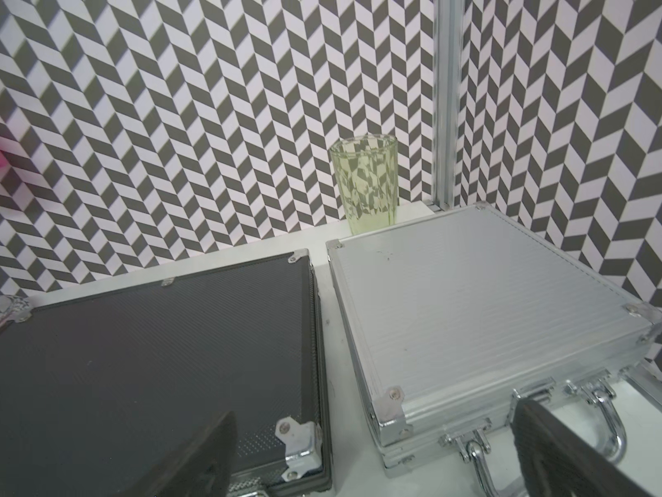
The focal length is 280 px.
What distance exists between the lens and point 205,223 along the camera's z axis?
0.521m

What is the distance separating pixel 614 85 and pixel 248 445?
407 millimetres

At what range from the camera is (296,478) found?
174mm

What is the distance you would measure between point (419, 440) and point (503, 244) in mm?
193

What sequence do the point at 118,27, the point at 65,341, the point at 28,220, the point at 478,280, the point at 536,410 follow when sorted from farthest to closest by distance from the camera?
the point at 28,220 → the point at 118,27 → the point at 65,341 → the point at 478,280 → the point at 536,410

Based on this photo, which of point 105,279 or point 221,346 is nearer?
point 221,346

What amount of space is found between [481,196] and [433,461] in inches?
15.67

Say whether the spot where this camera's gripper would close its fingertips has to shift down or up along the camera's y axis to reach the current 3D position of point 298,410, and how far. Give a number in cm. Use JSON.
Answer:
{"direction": "down", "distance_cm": 4.8}

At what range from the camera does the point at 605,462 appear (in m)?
0.058

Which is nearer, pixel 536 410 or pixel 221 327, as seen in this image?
pixel 536 410

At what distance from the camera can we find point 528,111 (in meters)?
0.339

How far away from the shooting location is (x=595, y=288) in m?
0.208

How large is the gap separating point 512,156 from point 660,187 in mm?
173

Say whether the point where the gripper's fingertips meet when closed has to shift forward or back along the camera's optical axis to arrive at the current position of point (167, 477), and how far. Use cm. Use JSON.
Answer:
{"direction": "back", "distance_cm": 2.2}

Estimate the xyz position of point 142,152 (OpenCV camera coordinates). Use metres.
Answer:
(-0.291, -0.138, 0.450)

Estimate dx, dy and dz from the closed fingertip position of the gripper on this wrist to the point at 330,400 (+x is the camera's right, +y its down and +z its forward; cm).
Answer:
(-1.0, 7.5, 15.6)

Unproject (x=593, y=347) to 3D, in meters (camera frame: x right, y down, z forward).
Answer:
(0.171, 0.060, 0.171)

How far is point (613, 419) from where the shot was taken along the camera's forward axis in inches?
6.95

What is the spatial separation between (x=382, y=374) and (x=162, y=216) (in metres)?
0.476

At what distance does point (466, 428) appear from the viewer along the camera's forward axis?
18.2 cm

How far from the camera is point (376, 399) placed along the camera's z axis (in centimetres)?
17.0

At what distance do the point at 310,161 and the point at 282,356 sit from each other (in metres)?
0.351

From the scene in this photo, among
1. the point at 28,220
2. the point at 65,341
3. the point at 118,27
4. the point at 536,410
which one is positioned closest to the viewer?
the point at 536,410

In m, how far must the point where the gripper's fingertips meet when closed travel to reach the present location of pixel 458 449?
0.138

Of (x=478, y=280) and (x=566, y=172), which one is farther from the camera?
(x=566, y=172)

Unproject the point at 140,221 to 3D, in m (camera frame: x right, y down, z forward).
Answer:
(-0.329, -0.043, 0.500)

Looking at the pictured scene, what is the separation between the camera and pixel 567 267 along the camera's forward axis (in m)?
0.232
